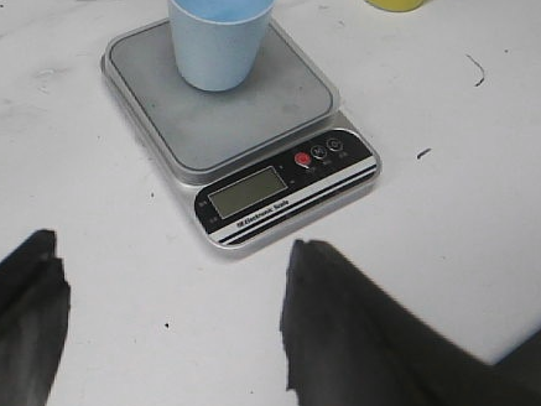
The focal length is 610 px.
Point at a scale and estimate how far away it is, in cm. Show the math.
Location: (261, 156)
Opposite edges: (161, 163), (317, 68)
Size in pixels = √((317 - 161)² + (163 - 68)²) = 183 px
Physical size ≈ 14.4 cm
Distance = focal length × physical size / size in pixels = 610 × 14.4 / 183 = 48.0 cm
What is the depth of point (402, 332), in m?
0.083
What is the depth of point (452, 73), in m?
0.522
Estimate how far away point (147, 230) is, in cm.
42.8
